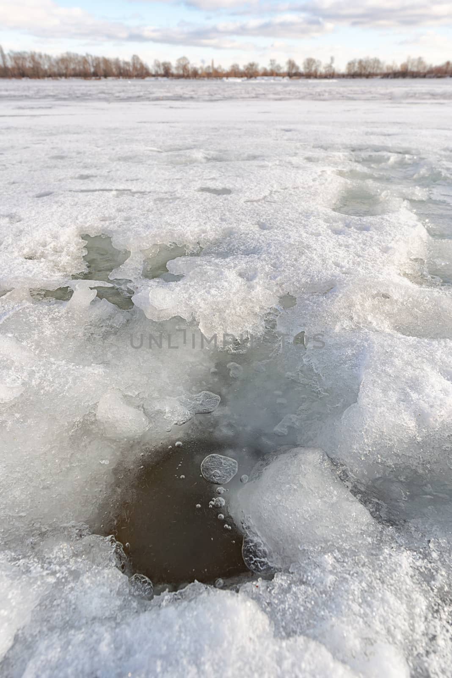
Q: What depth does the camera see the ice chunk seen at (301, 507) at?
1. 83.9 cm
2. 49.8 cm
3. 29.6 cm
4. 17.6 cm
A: 1
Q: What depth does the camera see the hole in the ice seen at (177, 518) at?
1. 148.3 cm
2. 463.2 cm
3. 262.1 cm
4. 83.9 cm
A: 4
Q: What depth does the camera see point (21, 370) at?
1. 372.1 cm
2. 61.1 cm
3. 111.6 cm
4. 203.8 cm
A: 3
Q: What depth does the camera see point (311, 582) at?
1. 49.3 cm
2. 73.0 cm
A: 2
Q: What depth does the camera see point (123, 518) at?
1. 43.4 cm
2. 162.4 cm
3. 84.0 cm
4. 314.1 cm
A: 3
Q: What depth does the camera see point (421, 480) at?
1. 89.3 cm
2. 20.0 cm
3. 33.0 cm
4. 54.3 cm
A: 1
